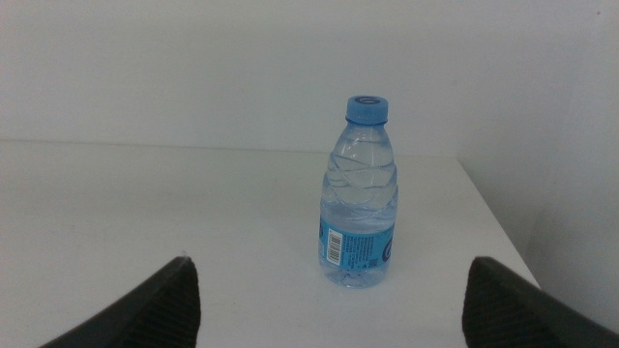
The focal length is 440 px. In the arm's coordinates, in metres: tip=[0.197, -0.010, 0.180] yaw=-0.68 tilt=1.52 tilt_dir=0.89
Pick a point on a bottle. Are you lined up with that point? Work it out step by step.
Bottle: pixel (360, 197)
Going straight down, the gripper lands: below the image
Offset right in the image: about 0.036 m
Offset up in the image: about 0.218 m
Image right, in the arm's axes = (cos(yaw), sin(yaw)) = (cos(-0.68), sin(-0.68)) = (0.778, -0.629)
Image up, in the arm's axes = (-sin(yaw), cos(yaw)) = (0.629, 0.778)
Move = offset right * image right + offset up * image up = 0.036 * (0.778, -0.629) + 0.218 * (0.629, 0.778) = (0.165, 0.147) m
Goal = tip + move = (0.197, -0.010) + (0.165, 0.147) = (0.362, 0.137) m
Length of the move = sqrt(0.165^2 + 0.147^2) = 0.221 m
Lined up (within 0.02 m)? 0.221 >= 0.02, so no
